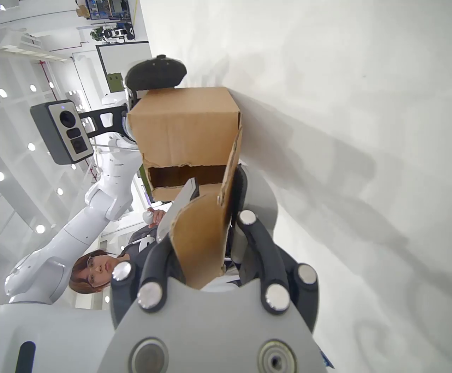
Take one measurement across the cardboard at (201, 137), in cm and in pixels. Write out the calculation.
Physical size ≈ 7.8 cm
Edge pixels: (139, 148), (237, 132)
Size in pixels = √((237 − 139)² + (148 − 132)²) = 99 px
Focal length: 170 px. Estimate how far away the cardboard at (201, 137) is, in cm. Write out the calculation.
Depth = focal length × physical size / size in pixels = 170 × 7.8 / 99 = 13.4 cm
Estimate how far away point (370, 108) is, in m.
0.068
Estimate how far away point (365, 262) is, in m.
0.092
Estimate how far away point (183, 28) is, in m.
0.221
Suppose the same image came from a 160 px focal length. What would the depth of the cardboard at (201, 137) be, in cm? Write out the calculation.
Depth = focal length × physical size / size in pixels = 160 × 7.8 / 99 = 12.6 cm
